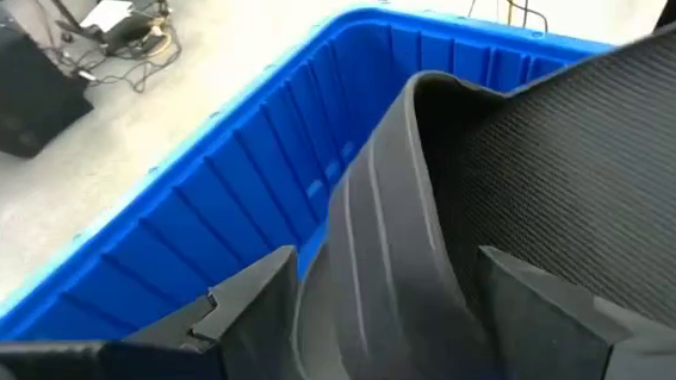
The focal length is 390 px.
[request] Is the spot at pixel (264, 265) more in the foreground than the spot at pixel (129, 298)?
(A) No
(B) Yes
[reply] B
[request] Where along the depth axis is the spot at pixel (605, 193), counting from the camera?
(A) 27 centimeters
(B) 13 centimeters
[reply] B
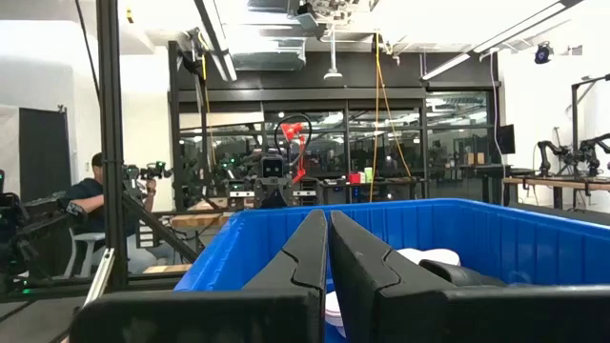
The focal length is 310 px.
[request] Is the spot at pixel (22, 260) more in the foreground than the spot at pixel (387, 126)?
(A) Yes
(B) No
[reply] A
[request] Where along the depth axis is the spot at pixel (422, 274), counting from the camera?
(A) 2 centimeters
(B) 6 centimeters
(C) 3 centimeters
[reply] B
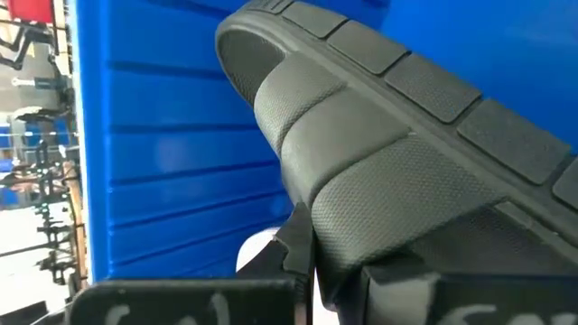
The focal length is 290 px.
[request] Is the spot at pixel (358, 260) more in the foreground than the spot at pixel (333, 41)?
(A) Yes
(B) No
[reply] A
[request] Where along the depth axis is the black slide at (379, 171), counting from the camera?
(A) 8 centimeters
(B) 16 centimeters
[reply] A
